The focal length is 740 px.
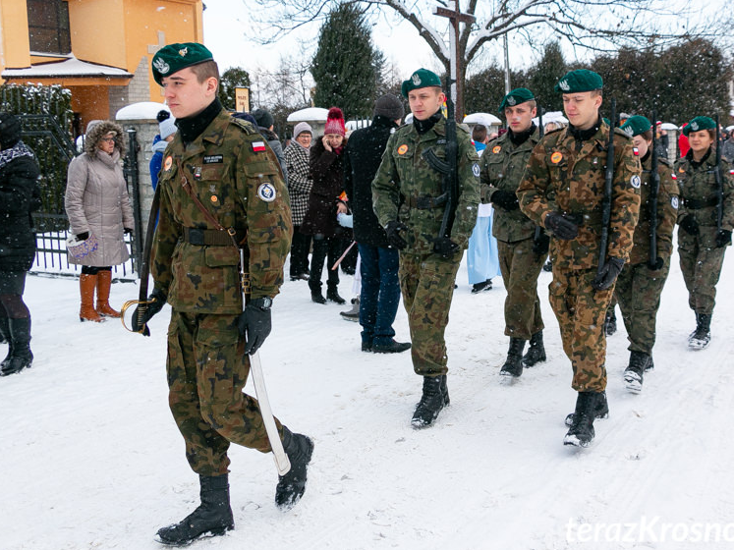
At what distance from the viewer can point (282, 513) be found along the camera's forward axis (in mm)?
3614

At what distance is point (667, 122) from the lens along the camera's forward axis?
29.8 m

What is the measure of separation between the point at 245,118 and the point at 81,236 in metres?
2.17

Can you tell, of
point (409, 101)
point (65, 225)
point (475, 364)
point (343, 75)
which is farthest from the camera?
point (343, 75)

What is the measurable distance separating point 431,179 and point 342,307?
3659mm

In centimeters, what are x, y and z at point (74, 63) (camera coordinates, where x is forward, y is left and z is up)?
(2333, 926, 670)

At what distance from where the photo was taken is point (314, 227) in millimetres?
8465

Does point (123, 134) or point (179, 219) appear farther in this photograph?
point (123, 134)

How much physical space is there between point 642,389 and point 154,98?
21973mm

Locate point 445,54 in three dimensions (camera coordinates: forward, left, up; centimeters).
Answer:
(1997, -212, 596)

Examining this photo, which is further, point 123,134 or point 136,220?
point 136,220

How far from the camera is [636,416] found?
483 cm

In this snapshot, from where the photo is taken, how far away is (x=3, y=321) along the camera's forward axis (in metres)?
6.06

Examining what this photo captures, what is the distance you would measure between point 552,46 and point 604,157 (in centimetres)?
2690

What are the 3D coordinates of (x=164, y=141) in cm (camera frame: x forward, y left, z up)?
(713, 196, 129)

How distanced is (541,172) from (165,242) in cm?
240

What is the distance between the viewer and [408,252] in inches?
196

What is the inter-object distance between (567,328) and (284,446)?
1969 mm

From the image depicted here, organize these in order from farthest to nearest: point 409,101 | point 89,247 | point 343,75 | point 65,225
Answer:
point 343,75
point 65,225
point 89,247
point 409,101

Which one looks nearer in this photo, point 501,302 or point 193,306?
point 193,306

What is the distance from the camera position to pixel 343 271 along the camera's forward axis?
1061 centimetres

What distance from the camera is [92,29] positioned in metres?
24.0

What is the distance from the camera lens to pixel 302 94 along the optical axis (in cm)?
4657
